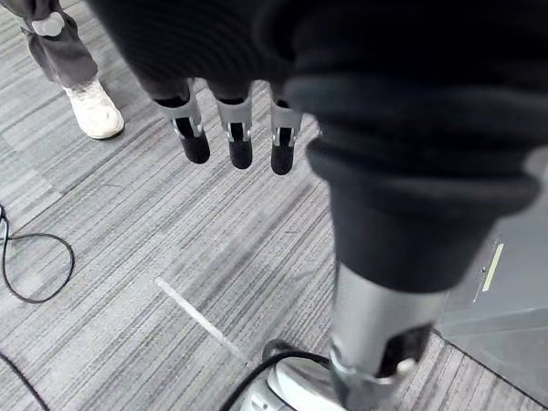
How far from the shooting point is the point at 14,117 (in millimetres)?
745

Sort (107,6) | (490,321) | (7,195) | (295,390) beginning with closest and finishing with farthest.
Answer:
1. (107,6)
2. (295,390)
3. (490,321)
4. (7,195)

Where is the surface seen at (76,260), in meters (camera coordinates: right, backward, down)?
(-0.405, -0.563, 0.114)

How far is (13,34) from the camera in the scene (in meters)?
0.92

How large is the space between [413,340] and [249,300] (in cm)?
50.3

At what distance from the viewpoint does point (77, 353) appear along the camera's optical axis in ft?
1.58

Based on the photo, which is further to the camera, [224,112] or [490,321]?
[490,321]

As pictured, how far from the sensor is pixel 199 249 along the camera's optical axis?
1.899ft

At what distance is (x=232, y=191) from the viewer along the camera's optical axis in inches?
25.63

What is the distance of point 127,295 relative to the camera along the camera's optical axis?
0.53 m

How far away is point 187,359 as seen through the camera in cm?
48.0

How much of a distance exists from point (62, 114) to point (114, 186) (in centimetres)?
29.6

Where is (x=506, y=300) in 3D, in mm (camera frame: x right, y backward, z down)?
(315, -367, 128)

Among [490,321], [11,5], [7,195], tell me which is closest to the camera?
[490,321]

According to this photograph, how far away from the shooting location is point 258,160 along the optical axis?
0.70 m

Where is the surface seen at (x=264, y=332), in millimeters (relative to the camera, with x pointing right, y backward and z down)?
(-19, -504, 238)

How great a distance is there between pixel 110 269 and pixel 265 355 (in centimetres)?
35.1

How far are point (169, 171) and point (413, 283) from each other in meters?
0.68

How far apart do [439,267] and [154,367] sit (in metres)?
0.55

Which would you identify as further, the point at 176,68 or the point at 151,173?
the point at 151,173

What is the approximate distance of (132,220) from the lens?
609 mm

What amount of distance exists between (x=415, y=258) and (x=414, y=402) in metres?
0.55

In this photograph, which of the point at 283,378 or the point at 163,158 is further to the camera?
the point at 163,158
